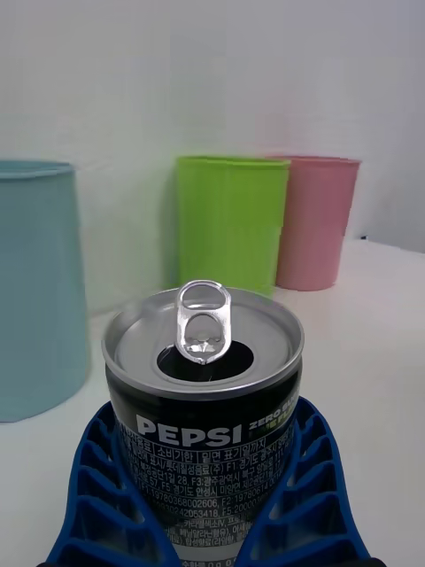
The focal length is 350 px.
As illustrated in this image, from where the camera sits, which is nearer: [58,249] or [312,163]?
[58,249]

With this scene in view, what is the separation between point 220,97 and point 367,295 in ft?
1.353

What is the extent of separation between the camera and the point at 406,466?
0.958 ft

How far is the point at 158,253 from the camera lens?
55.4cm

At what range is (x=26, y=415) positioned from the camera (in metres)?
0.325

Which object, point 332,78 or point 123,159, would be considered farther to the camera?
point 332,78

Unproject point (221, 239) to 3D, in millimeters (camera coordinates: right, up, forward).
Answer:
(14, 61, 462)

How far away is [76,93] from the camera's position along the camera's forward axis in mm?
405

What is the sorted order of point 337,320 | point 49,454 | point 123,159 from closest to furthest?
point 49,454 < point 123,159 < point 337,320

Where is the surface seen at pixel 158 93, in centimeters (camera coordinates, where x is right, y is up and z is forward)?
(-7.1, 25.9, 46.7)

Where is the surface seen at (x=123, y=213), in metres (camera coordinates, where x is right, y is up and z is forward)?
(-0.124, 0.101, 0.494)

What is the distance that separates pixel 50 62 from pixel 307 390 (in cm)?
45.6

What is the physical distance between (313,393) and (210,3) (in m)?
0.521

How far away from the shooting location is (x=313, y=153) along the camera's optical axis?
717 mm

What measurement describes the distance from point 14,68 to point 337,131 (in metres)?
0.619

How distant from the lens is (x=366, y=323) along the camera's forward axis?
1.708ft

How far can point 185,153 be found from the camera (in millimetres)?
524

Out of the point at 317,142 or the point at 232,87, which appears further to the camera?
the point at 317,142

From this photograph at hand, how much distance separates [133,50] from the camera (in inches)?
16.83

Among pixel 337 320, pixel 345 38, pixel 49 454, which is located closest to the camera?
pixel 49 454

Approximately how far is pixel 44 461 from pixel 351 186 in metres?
0.559

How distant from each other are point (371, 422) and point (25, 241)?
352 mm

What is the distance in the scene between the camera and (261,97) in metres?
0.578
